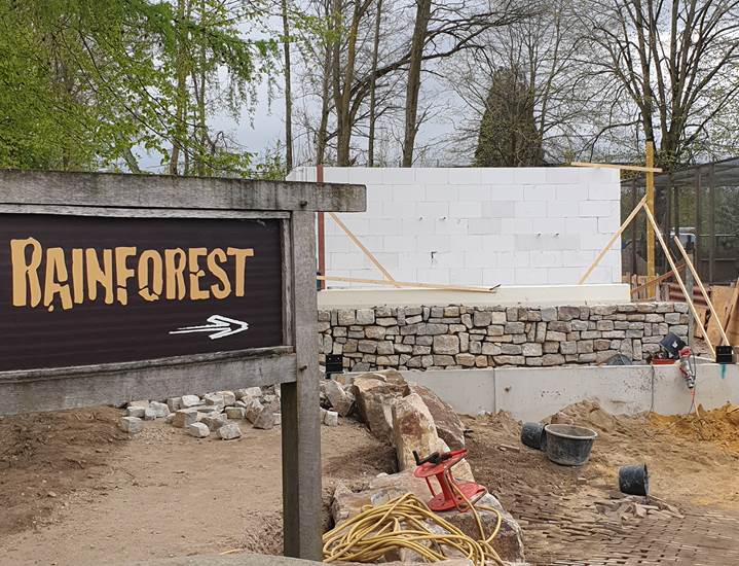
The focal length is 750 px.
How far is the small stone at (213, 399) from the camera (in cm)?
844.9
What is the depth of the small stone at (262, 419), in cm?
782.0
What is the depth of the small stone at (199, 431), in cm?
744.1
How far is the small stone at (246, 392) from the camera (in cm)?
862.5
